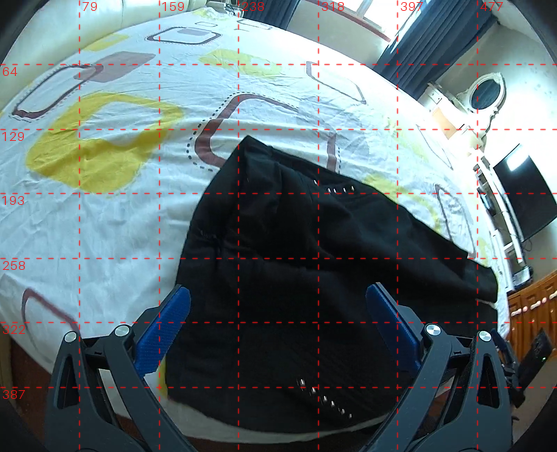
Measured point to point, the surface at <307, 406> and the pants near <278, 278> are 12.8cm apart.
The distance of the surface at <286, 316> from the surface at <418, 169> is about 53.7cm.
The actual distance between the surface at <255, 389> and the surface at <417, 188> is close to 49.1cm.
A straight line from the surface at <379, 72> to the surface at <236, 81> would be 300.0cm long.
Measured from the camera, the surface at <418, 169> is 47.9cm away.
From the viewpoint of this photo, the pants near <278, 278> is 18.1cm away.
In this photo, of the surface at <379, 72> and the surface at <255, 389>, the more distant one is the surface at <379, 72>.
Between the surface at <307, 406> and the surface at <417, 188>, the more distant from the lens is the surface at <417, 188>.
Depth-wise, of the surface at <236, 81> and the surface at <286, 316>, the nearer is the surface at <286, 316>.
